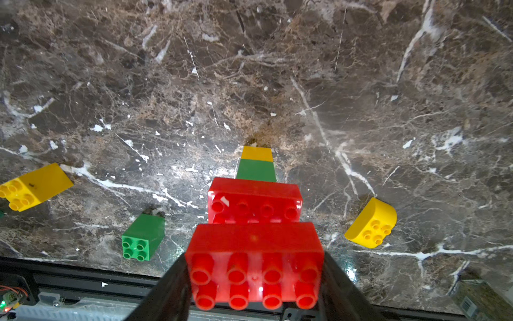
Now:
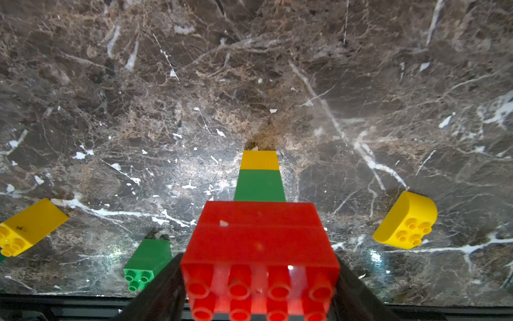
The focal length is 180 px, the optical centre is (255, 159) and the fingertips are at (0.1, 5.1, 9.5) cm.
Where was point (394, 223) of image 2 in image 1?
[362, 224]
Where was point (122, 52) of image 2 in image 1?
[155, 47]
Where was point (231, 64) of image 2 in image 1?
[244, 71]
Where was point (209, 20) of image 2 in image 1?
[231, 34]
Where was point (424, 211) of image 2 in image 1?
[386, 215]
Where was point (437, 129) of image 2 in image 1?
[401, 149]
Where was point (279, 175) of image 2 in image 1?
[273, 168]
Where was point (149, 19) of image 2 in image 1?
[183, 24]
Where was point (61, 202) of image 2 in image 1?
[69, 169]
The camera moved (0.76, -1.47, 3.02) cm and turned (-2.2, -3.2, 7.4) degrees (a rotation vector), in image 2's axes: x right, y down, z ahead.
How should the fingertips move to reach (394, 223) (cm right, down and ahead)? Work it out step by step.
Match in image 1: (362, 224)
Lens distortion: small
Corrected for the turn = (362, 224) rotated by (2.2, 3.2, -7.4) degrees = (382, 203)
Shift in y = 203 - 223 = -20 px
Pixels from centre = 203 - 159 = 44 px
Depth = (focal length * move down - pixels from centre * move ahead) / shift = (180 * (-1.47) - 44 * 3.02) / (-20) = (-264.6 - 132.88) / (-20) = -397.48 / (-20) = 19.9 cm
Right of the camera ≈ 15.4 cm
Down from the camera ≈ 6.6 cm
Offset = (right, down, depth) - fingertips = (15.4, 6.6, 19.9) - (0.1, 5.1, 9.5) = (15.3, 1.5, 10.4) cm
Is that point where the fingertips would close? no
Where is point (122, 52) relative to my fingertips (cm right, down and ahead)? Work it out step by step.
Match in image 1: (155, 47)
Lens distortion: small
Corrected for the turn = (155, 47) rotated by (2.2, 3.2, -7.4) degrees = (152, 54)
Shift in x = 152 - 122 = 30 px
Pixels from centre = 152 - 255 = -103 px
Depth = (focal length * move right - pixels from centre * move ahead) / shift = (180 * 0.76 - (-103) * 3.02) / 30 = (136.8 - (-311.06)) / 30 = 447.86 / 30 = 14.9 cm
Right of the camera ≈ -11.1 cm
Down from the camera ≈ -8.3 cm
Offset = (right, down, depth) - fingertips = (-11.1, -8.3, 14.9) - (0.1, 5.1, 9.5) = (-11.2, -13.4, 5.4) cm
Is that point where the fingertips would close? no
